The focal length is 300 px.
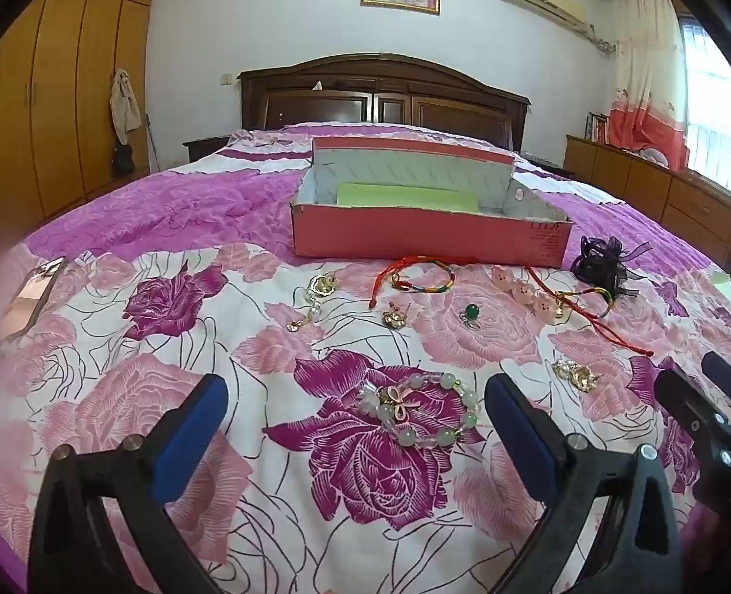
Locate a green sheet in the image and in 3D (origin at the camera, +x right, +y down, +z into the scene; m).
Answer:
[407,198], at (0.056, -0.129, 0.376)

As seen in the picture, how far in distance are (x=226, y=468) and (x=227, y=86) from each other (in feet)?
7.712

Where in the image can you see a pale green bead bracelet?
[419, 406]

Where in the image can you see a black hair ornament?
[603, 264]

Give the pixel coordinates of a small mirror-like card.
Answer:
(35, 296)

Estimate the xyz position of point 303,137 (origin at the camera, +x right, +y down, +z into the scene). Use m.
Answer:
(-0.289, -0.763, 1.272)

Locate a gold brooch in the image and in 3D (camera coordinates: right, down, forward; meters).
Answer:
(578, 374), at (0.136, 0.049, 0.151)

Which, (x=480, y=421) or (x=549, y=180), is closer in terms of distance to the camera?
(x=480, y=421)

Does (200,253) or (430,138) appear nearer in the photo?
(200,253)

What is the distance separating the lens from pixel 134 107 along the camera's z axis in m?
1.347

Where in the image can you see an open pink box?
[427, 237]

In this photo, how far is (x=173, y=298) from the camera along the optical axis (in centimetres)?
18.1

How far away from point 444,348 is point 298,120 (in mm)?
1967

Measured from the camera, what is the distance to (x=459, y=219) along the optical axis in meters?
0.232

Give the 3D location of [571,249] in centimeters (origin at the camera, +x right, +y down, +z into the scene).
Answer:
(25.2, -5.8, 30.2)

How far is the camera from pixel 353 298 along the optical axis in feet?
0.670

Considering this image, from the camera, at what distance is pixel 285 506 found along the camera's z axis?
0.089m

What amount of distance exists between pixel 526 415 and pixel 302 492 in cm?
8.4

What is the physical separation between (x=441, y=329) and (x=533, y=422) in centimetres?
11.1

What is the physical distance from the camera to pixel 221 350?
14.7 cm

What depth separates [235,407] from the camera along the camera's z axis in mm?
120

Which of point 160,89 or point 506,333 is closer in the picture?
point 506,333

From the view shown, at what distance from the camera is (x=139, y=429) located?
97 mm
